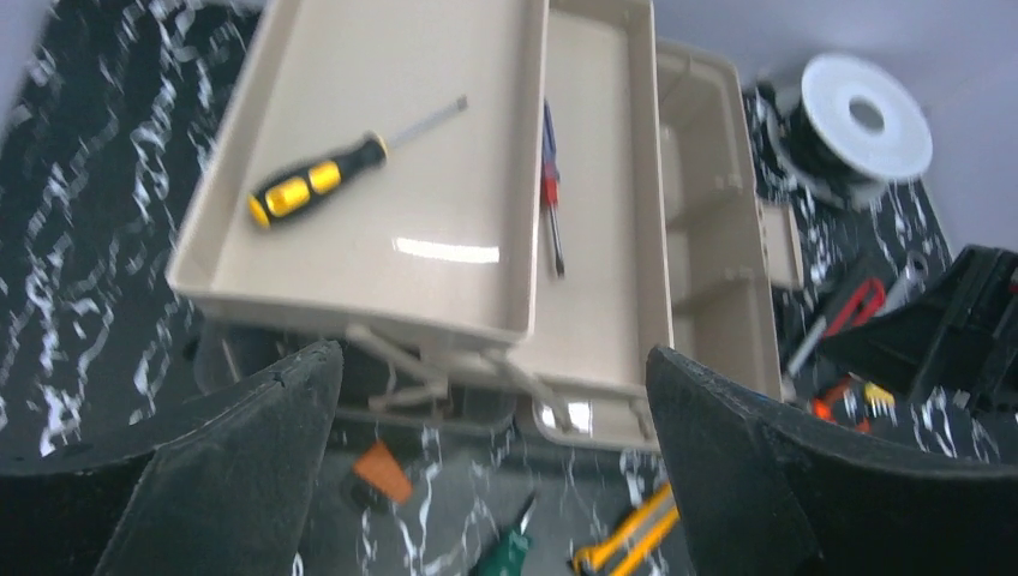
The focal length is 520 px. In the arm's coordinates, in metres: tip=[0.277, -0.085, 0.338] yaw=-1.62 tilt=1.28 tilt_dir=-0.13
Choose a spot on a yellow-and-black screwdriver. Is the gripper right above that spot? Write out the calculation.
Yellow-and-black screwdriver: at (315, 185)
Where the gripper would land: (398, 455)
Gap right in the picture ≈ -0.071 m
Gap up in the picture ≈ 0.122 m
Picture right, in the arm's axes = (cos(yaw), sin(yaw)) = (cos(-1.62), sin(-1.62)) = (-0.049, -0.999)
Picture up, in the arm's axes = (-sin(yaw), cos(yaw)) = (0.999, -0.049)
Move = gap right · picture right + gap up · picture up = -0.071 · (-0.049, -0.999) + 0.122 · (0.999, -0.049) = (0.125, 0.065) m
Target = tip + move = (0.277, -0.085) + (0.125, 0.065) = (0.402, -0.020) m
Length of the move = √(0.125² + 0.065²) = 0.141 m
Lined up (within 0.02 m)? 0.141 ≥ 0.02, so no
